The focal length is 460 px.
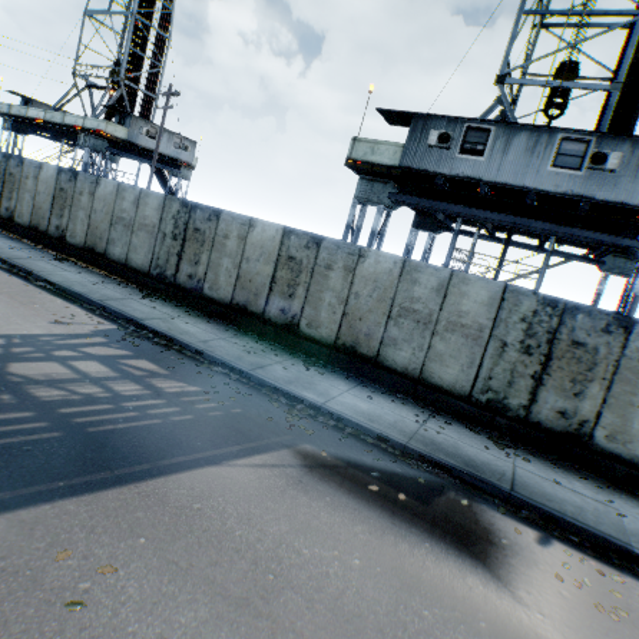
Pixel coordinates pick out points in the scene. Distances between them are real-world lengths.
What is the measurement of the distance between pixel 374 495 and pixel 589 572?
123 inches

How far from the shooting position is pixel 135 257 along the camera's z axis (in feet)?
52.1

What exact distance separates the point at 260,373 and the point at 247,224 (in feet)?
17.4

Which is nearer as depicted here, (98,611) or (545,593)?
(98,611)

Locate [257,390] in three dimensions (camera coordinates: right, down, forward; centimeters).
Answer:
(-142, 153, 1019)

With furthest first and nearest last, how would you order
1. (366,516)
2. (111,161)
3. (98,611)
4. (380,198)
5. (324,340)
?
1. (111,161)
2. (380,198)
3. (324,340)
4. (366,516)
5. (98,611)

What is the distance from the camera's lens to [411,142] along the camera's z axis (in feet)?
49.9

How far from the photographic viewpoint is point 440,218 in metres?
23.5

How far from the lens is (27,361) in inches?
322

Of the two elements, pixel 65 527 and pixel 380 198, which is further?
pixel 380 198

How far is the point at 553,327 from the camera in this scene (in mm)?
10760

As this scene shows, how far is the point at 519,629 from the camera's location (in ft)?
18.4

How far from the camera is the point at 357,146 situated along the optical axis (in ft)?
52.5

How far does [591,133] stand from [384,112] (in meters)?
6.17

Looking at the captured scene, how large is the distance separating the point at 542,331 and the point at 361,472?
5.61 meters

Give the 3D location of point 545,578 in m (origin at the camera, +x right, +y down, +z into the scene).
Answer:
(2.98, 3.43, 6.75)

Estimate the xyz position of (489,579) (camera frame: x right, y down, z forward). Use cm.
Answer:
(211, 327, 632)

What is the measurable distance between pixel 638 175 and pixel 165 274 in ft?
46.7

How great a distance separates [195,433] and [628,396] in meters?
8.85

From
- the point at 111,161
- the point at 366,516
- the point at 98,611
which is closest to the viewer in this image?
the point at 98,611

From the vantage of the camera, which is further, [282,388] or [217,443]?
[282,388]

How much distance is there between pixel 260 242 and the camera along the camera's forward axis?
45.0 ft

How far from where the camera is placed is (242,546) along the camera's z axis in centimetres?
542
